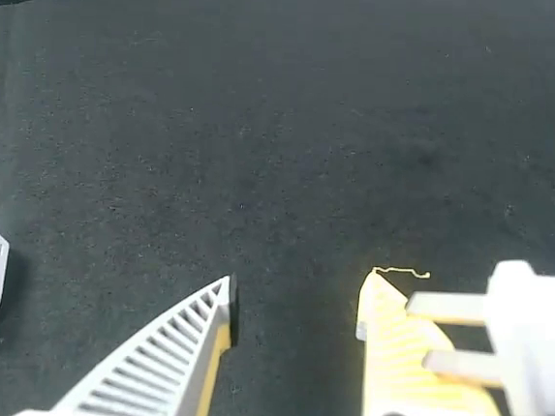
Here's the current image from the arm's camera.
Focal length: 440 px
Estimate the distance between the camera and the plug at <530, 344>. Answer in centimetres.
Depth: 7.7 cm.

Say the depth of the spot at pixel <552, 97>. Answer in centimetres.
30.7 cm, roughly.

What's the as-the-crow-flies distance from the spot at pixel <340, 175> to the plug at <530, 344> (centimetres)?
Just about 19.1 cm.

